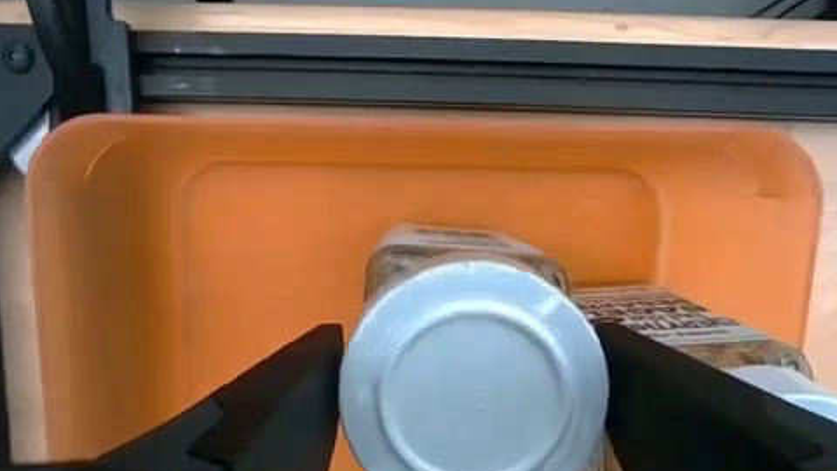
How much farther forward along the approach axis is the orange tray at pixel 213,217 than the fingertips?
88 mm
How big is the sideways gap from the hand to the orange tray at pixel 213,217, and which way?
77 mm to the left
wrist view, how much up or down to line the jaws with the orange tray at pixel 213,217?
2 mm up
